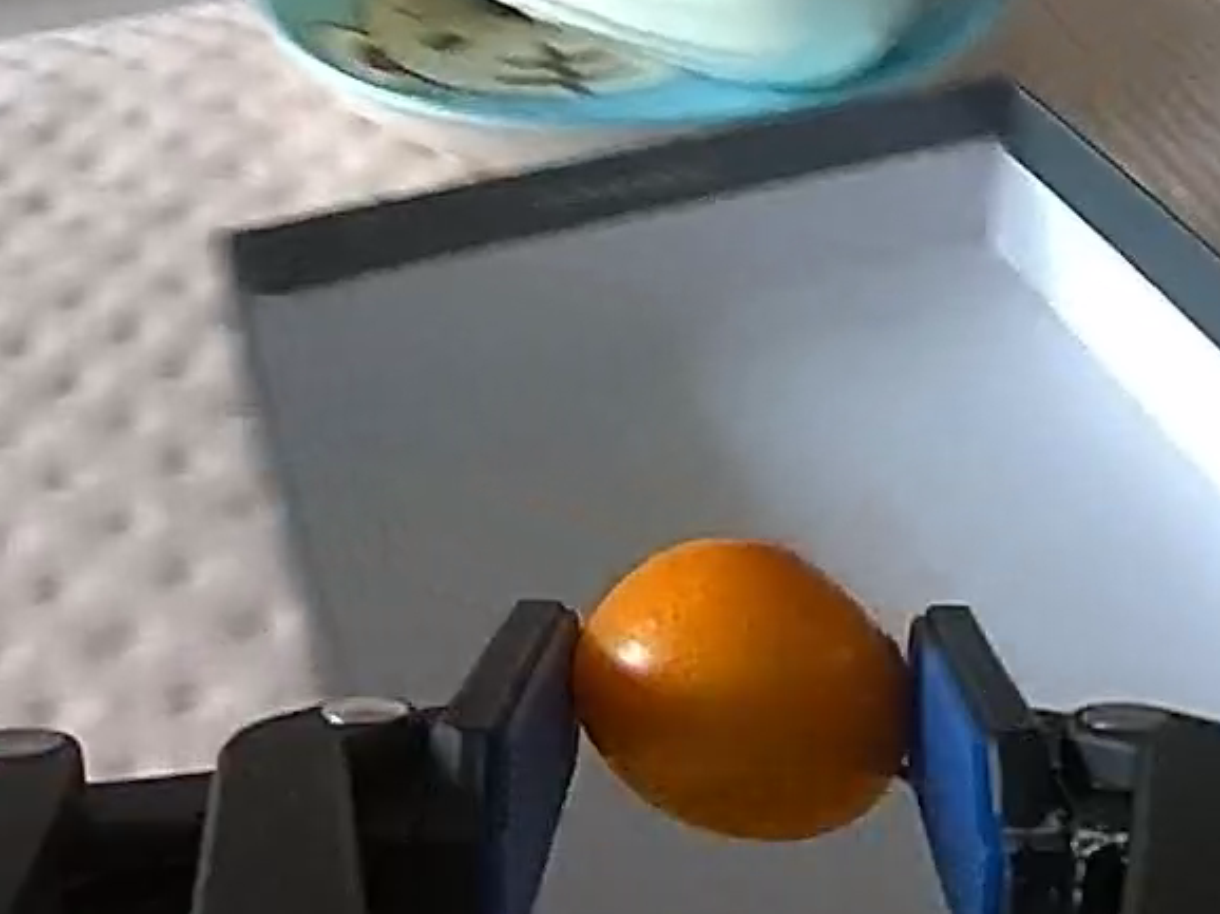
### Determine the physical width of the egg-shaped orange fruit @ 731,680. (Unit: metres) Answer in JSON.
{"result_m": 0.031}

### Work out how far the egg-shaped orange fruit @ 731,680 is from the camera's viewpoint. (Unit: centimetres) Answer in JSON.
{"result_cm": 13.7}

